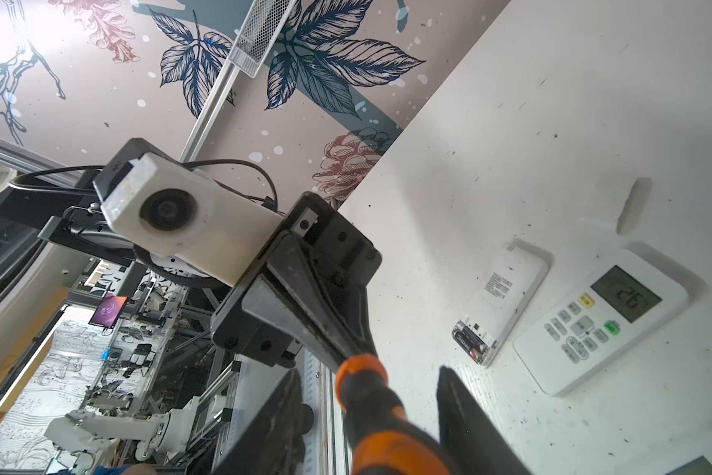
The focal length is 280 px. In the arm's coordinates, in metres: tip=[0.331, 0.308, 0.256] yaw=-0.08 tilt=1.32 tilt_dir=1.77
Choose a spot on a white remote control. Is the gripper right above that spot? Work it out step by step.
White remote control: pixel (626, 297)
Spot straight below the gripper: (369, 382)
Error right in the image ≈ 0.072 m
Error up in the image ≈ 0.082 m
Image right, in the arm's axes = (cos(yaw), sin(yaw)) = (cos(-0.08), sin(-0.08)) = (0.997, -0.080)
Image up, in the arm's axes = (-sin(yaw), cos(yaw)) = (0.080, 0.997)
Move = error right × image right + error up × image up = 0.072 × (0.997, -0.080) + 0.082 × (0.080, 0.997) = (0.078, 0.076) m
Target = tip + move = (0.331, 0.308) + (0.078, 0.076) = (0.409, 0.384) m
Distance to move = √(0.078² + 0.076²) = 0.109 m
Lined up (within 0.02 m)? 0.109 ≥ 0.02, so no
